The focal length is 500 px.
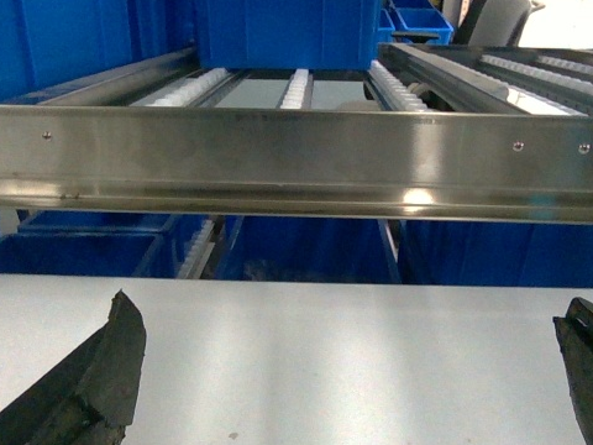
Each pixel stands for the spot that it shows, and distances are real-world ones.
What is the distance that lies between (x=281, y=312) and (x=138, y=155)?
0.639 feet

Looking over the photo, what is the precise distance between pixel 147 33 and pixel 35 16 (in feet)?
1.078

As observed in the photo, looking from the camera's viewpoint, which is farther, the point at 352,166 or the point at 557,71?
the point at 557,71

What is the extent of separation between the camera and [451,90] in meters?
0.703

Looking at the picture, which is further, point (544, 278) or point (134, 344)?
point (544, 278)

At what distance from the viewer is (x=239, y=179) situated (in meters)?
0.450

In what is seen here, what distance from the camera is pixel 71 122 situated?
43.1 centimetres

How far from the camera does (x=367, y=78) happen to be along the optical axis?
3.039 ft

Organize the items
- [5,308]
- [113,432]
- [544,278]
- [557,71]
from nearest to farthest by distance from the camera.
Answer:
[113,432], [5,308], [544,278], [557,71]

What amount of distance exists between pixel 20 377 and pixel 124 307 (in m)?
0.377

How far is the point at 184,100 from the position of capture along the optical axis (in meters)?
0.648

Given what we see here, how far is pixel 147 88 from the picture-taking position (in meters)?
0.707

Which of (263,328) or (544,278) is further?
(544,278)

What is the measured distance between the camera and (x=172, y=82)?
789 millimetres

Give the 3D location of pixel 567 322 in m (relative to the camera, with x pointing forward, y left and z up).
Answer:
(0.099, -0.055, -0.020)

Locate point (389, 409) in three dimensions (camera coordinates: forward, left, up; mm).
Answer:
(383, -72, -144)

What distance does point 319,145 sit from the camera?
1.417ft

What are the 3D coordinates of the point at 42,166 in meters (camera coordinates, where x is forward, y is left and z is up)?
(0.451, 0.229, 0.051)

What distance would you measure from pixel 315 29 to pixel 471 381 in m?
0.655

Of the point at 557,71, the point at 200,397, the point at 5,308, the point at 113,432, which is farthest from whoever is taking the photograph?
the point at 557,71

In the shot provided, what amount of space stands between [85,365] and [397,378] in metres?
0.365

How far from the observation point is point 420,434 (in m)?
0.365

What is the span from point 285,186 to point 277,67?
49.7 centimetres
